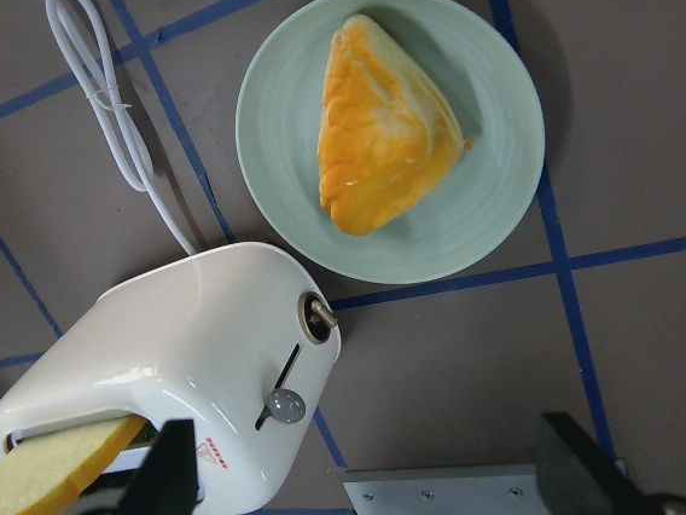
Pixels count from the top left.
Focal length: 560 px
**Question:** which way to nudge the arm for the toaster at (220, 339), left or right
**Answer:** left

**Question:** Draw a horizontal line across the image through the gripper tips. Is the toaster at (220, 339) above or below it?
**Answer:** above

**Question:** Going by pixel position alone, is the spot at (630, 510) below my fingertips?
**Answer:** yes

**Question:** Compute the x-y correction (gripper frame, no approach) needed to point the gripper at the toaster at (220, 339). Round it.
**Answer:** left: 0.07 m, then down: 0.03 m

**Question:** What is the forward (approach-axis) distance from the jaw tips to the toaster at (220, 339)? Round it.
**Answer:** roughly 0.18 m

